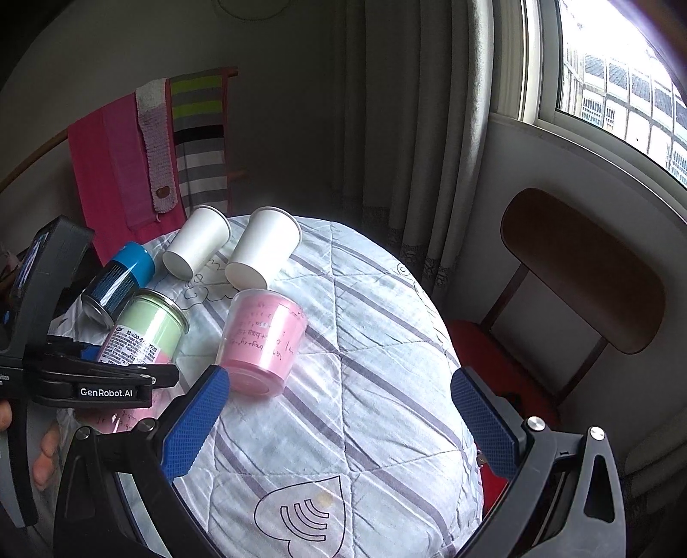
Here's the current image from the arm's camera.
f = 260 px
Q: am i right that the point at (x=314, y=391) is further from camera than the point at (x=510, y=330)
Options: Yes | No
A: No
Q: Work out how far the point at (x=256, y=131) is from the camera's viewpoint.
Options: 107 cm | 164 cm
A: 107 cm
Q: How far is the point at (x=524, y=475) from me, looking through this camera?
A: 4 cm
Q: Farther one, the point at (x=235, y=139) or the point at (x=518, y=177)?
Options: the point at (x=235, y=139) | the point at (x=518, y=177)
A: the point at (x=235, y=139)
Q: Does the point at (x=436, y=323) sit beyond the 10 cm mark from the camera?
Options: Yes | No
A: Yes
